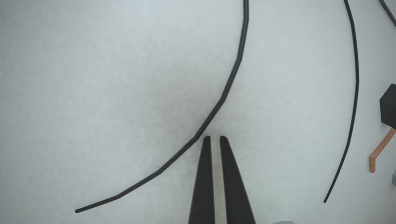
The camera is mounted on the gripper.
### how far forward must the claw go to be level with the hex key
0.7 cm

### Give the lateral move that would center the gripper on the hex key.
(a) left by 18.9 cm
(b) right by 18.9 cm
b

